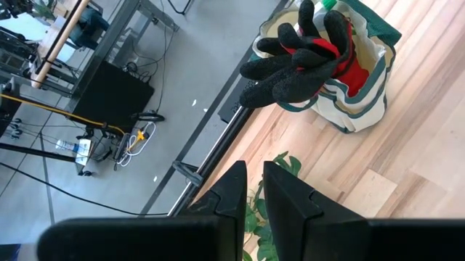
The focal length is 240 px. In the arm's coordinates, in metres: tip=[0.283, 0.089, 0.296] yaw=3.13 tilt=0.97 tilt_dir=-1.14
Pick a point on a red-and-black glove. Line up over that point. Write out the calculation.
Red-and-black glove: at (305, 54)
Going straight down, the gripper lands at: (356, 229)
Error right in the image ≈ 0.013 m (measured parallel to the ground, though from here the point appears left of the landing spot)
Error up in the image ≈ 0.169 m
Image right, in the arm's axes = (cos(yaw), sin(yaw)) = (cos(3.13), sin(3.13)) = (-1.000, 0.012)
Image up, in the arm's axes = (-sin(yaw), cos(yaw)) = (-0.012, -1.000)
Move = error right × image right + error up × image up = 0.013 × (-1.000, 0.012) + 0.169 × (-0.012, -1.000) = (-0.015, -0.169) m
Goal = tip + move = (0.283, 0.089) + (-0.015, -0.169) = (0.268, -0.080) m
Length of the move = √((-0.015)² + (-0.169)²) = 0.170 m
Lined up to begin with (within 0.02 m)? 0.170 ≥ 0.02, so no
